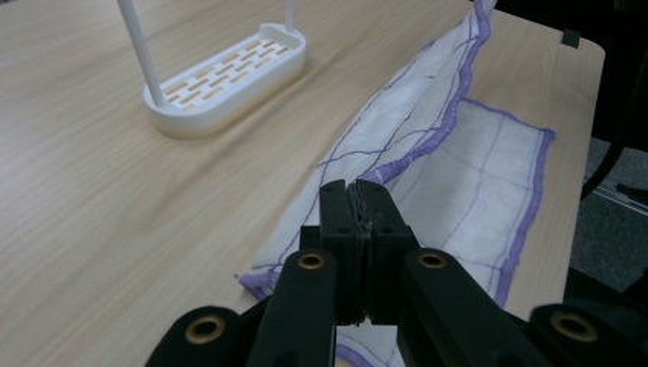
Operator: Pixel (509, 181) vs pixel (226, 224), which is nearer the lens?
Robot: pixel (226, 224)
Operator: Assess if pixel (190, 276) is at a larger distance from the camera than pixel (532, 29). (Y/N)
Robot: N.
Operator: From the camera's point of view, is pixel (560, 120) or pixel (494, 295) farther away?
Robot: pixel (560, 120)
Operator: Give an estimate of the distance between pixel (155, 168) and pixel (226, 224). Measure in millimetres. No need to be exact. Number only.
Robot: 74
